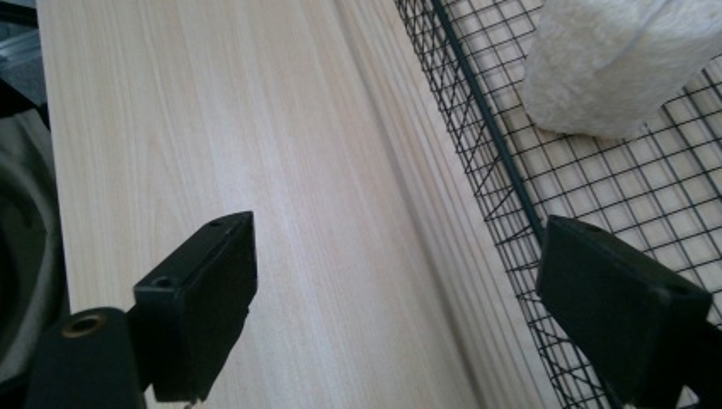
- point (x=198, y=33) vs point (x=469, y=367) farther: point (x=198, y=33)
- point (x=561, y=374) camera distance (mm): 169
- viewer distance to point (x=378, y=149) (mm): 210
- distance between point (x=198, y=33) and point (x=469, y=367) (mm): 263
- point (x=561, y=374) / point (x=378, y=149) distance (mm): 142
